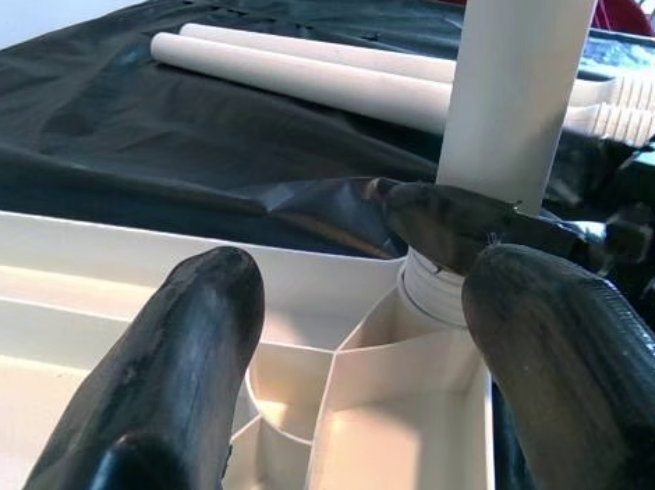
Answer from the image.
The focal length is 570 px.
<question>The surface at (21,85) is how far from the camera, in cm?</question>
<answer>Approximately 49.8 centimeters.</answer>
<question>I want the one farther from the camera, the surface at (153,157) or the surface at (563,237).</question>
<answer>The surface at (153,157).</answer>
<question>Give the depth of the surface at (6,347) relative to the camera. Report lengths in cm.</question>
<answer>Approximately 22.8 centimeters.</answer>
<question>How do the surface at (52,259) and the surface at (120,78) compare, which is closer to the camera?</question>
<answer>The surface at (52,259).</answer>
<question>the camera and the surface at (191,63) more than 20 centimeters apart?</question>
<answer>Yes.</answer>
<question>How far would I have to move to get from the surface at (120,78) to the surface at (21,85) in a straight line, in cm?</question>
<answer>Approximately 8.6 centimeters.</answer>
